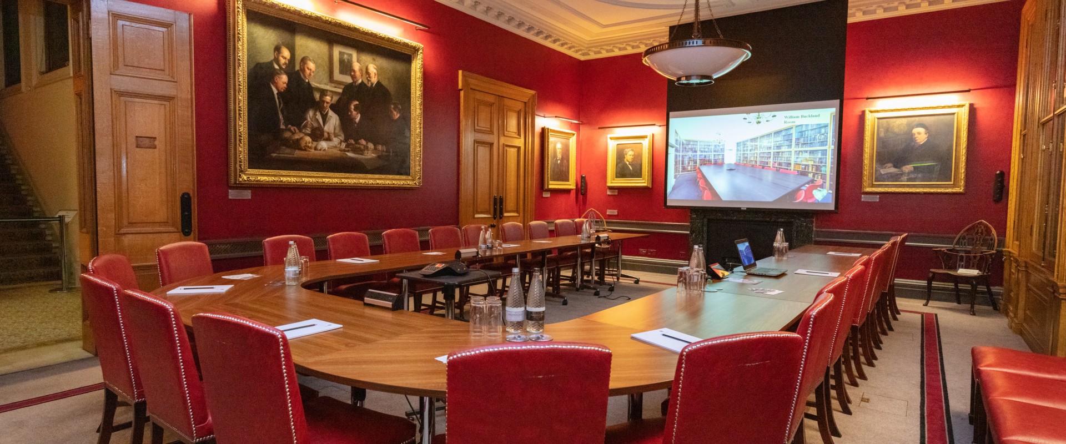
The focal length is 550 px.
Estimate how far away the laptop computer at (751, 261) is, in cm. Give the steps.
Opposite edges: (735, 240), (779, 276)
True span ≈ 42.8 cm
Span in the image = √((779 − 735)² + (276 − 240)²) = 57 px
Distance = focal length × true span ÷ span in the image = 550 × 42.8 ÷ 57 = 413.0 cm
